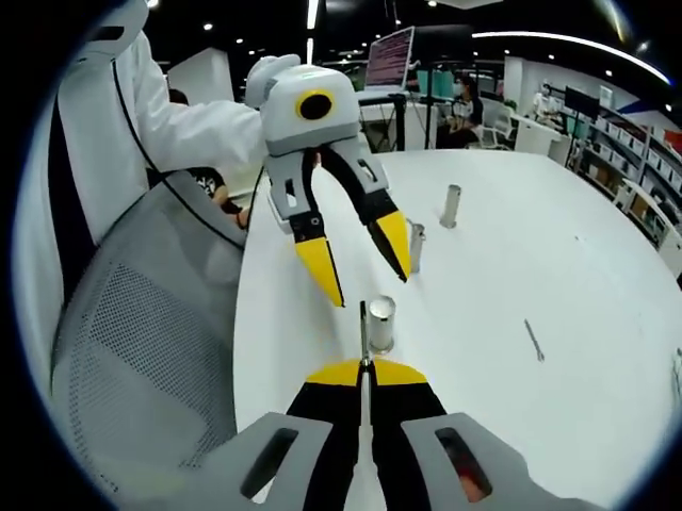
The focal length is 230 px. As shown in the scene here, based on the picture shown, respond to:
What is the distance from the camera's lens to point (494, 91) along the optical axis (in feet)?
10.494

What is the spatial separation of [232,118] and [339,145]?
0.167 m

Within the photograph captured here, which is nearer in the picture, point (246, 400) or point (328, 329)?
point (246, 400)

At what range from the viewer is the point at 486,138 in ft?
6.112

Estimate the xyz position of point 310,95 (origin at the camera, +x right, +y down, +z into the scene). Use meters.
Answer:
(-0.029, -0.108, 0.116)

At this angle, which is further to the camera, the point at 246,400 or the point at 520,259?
the point at 520,259

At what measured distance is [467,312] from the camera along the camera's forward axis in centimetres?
21.6

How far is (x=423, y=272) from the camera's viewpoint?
0.859 feet

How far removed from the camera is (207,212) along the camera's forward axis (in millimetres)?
286

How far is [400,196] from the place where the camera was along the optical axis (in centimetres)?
39.8

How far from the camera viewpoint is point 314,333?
0.215 meters

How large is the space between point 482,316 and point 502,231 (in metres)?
0.177

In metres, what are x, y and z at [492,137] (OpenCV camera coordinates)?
(1.496, -1.342, 1.864)

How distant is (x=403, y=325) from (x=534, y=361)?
0.491ft

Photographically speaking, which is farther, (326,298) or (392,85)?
(392,85)

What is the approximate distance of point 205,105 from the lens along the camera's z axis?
204 millimetres

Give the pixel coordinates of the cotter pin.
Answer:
(364, 331)

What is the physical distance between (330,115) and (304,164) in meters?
0.046
